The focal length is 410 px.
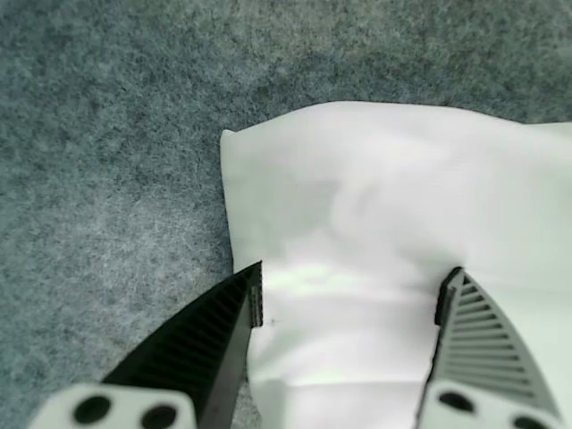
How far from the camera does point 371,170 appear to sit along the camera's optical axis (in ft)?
0.43

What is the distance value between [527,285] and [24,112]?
0.18m

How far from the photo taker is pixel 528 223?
0.13 m

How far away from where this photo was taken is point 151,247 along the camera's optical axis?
15.0 cm

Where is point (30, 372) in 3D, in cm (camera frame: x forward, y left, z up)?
(16.1, 9.8, -6.4)

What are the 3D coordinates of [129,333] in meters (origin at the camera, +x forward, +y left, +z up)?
(0.159, 0.058, -0.048)

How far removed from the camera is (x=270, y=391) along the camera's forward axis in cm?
15.2

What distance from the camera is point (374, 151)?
0.13m

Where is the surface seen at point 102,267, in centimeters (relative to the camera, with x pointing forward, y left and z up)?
(15.2, 6.5, -2.1)

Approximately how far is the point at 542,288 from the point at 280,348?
9.3 cm

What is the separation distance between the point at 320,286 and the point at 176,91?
83 millimetres

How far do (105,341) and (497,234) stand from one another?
148 millimetres

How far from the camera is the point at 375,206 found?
13.3 centimetres

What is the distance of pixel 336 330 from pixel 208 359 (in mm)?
68

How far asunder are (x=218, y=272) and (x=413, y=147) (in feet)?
0.27

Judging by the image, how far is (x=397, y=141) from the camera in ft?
0.42

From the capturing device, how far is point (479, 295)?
11.0 centimetres

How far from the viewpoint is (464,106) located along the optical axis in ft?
0.46
